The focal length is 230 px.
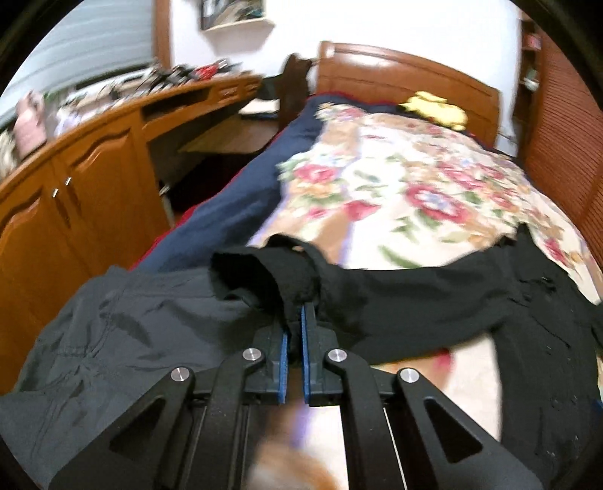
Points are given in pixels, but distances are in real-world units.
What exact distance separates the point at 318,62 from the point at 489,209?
1.46 metres

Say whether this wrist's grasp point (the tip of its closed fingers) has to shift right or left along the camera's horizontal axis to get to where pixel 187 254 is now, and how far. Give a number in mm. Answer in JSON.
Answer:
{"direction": "left", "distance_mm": 168}

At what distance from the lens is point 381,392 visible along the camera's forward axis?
2.51 inches

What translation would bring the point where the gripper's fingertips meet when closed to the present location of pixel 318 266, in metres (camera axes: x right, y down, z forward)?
(0.014, -0.027, 0.013)

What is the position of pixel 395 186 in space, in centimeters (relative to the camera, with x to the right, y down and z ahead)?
(24.0, -16.1, 51.1)

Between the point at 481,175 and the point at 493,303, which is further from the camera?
the point at 481,175

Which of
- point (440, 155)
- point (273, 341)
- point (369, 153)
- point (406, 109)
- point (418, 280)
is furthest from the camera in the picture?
point (406, 109)

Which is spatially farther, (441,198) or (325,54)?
(325,54)

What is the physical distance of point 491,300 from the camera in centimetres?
24.0

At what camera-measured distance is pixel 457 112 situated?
104.5 cm

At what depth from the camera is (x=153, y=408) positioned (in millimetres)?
51

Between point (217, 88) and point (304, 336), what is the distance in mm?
1370

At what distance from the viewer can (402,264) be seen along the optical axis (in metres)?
0.33

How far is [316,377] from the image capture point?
7.1cm

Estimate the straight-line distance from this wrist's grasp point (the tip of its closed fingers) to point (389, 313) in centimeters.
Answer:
16.4

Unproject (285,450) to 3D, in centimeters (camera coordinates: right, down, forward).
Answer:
(-1.0, 18.1, 15.6)

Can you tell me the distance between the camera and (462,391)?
0.608 feet

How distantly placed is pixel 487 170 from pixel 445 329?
3.331 ft

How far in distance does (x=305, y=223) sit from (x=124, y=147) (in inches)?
26.91

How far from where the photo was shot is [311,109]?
1105mm

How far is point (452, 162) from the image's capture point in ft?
2.45

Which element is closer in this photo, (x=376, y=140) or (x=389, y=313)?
(x=389, y=313)

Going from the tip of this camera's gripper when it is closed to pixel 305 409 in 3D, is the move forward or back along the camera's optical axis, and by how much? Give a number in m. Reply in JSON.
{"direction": "forward", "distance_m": 0.057}

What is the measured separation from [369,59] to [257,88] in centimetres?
83.4

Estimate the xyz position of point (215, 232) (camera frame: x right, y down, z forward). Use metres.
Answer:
(-0.131, -0.034, 0.363)

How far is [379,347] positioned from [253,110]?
1338mm

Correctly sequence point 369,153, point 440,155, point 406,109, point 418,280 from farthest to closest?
point 406,109 > point 440,155 > point 369,153 > point 418,280
